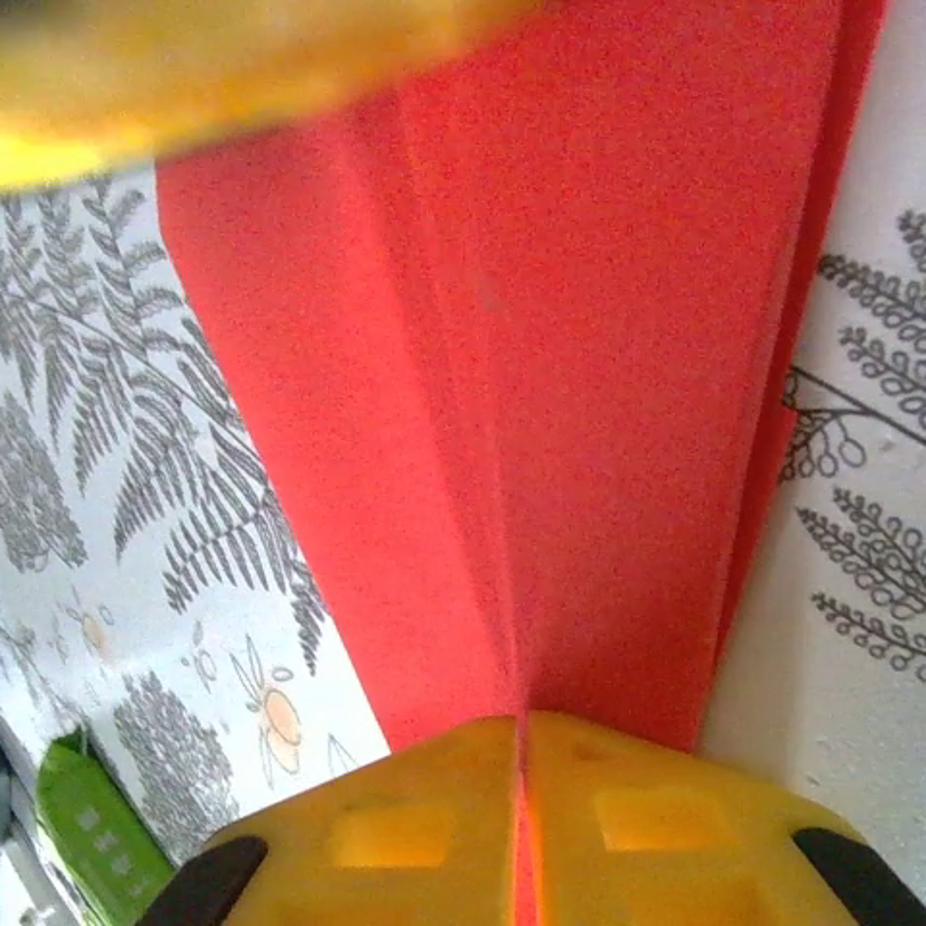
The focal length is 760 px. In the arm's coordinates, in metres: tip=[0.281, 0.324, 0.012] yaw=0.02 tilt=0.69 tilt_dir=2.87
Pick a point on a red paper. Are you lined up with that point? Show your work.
Red paper: at (610, 348)
Where the gripper would land if it went straight down: (535, 743)
Error right in the picture ≈ 0.013 m
Error up in the picture ≈ 0.051 m
Picture right, in the arm's axes = (cos(yaw), sin(yaw)) = (cos(0.02), sin(0.02)) = (1.000, 0.020)
Picture up, in the arm's axes = (-sin(yaw), cos(yaw)) = (-0.020, 1.000)
Move = error right × picture right + error up × picture up = 0.013 × (1.000, 0.020) + 0.051 × (-0.020, 1.000) = (0.012, 0.051) m
Goal = tip + move = (0.281, 0.324) + (0.012, 0.051) = (0.293, 0.375) m
Distance to move = √(0.012² + 0.051²) = 0.052 m
Lined up (within 0.02 m)? 0.052 ≥ 0.02, so no
